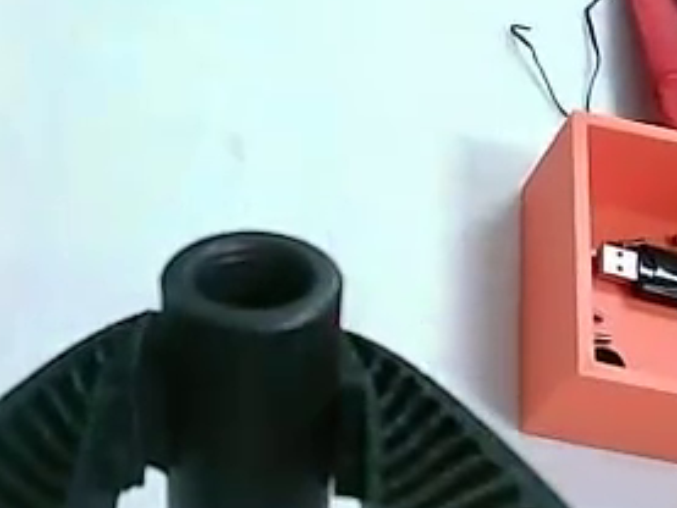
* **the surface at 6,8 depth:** 412 mm.
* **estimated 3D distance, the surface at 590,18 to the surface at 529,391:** 184 mm.
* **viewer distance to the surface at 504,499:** 104 mm.
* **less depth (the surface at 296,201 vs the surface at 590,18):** The surface at 296,201.
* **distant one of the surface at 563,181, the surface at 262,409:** The surface at 563,181.
